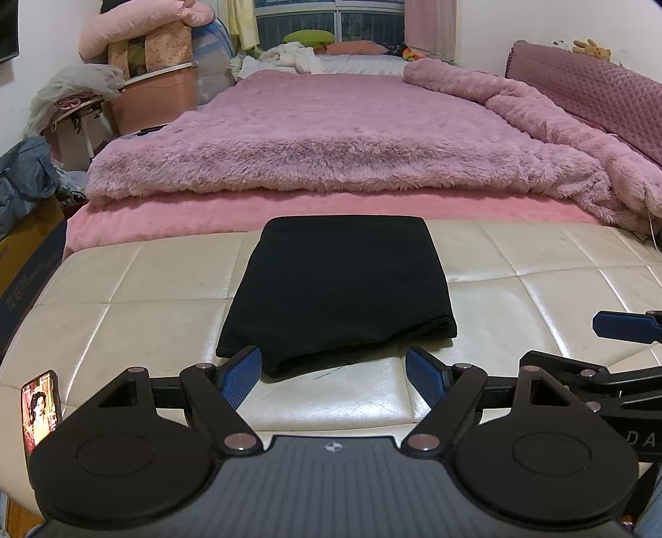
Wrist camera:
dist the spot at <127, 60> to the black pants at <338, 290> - 195.9 cm
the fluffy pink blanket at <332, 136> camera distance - 52.8 cm
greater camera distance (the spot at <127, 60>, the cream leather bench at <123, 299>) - the spot at <127, 60>
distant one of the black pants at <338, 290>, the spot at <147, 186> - the spot at <147, 186>
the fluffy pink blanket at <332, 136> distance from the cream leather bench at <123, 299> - 44.2 cm
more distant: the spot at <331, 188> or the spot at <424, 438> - the spot at <331, 188>
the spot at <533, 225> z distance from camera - 49.8 cm
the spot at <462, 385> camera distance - 8.3 cm
